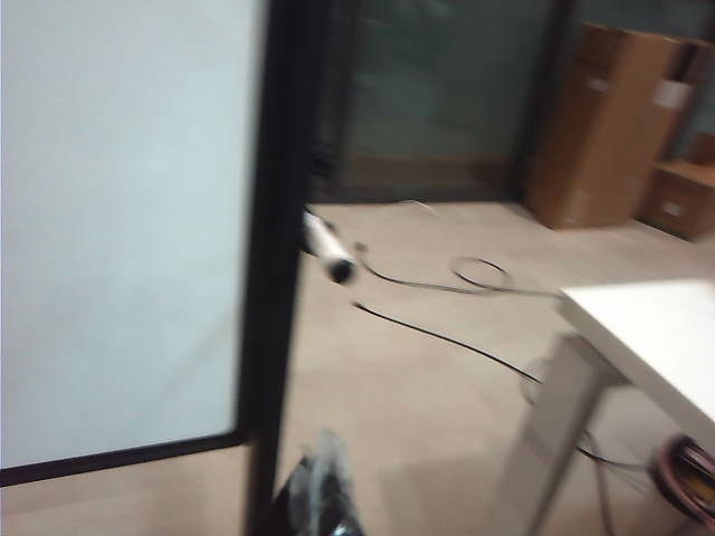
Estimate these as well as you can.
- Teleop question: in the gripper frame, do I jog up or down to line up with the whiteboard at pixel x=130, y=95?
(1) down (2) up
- 2
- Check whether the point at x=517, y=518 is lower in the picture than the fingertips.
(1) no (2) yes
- 2
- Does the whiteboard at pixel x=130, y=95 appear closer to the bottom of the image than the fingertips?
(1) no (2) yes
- 1
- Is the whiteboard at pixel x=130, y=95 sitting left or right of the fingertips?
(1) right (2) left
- 2
